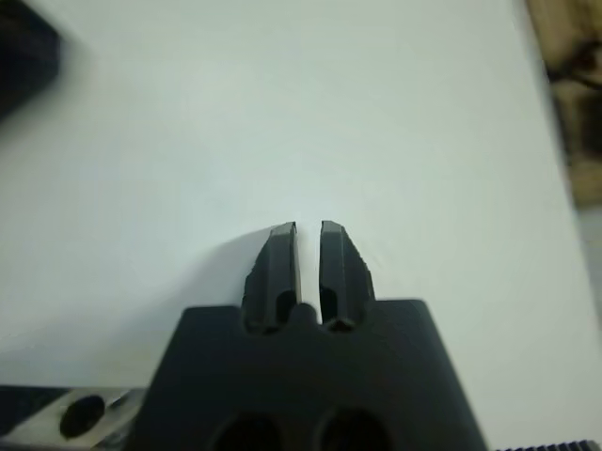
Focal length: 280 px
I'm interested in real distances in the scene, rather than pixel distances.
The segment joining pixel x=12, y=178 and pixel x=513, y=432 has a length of thirty-three centimetres.
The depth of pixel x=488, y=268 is twenty-two centimetres.
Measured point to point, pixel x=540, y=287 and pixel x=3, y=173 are thirty-nine centimetres apart.
